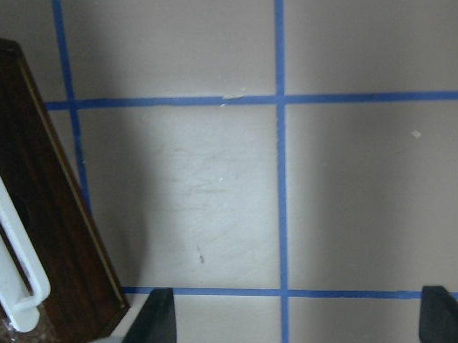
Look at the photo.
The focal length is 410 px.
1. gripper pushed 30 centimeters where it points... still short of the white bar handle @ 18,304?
Nope
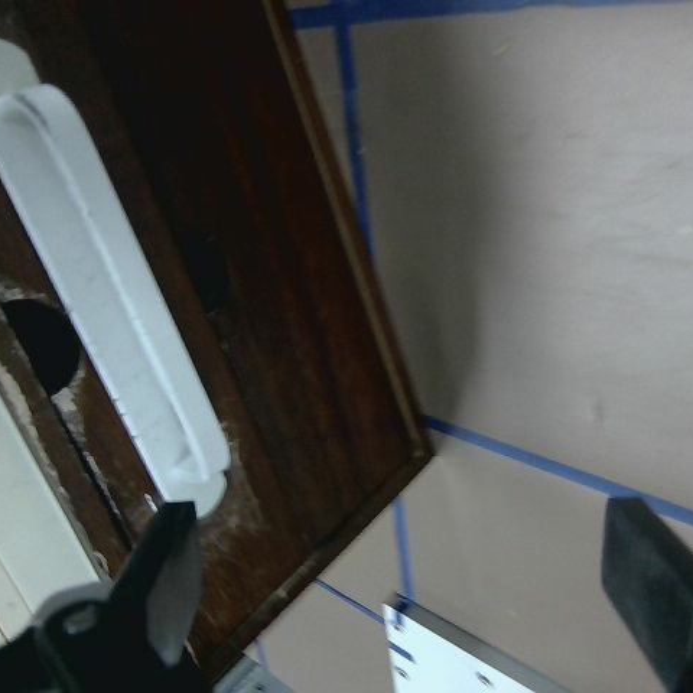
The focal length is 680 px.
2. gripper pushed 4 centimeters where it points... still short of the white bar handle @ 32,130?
Yep
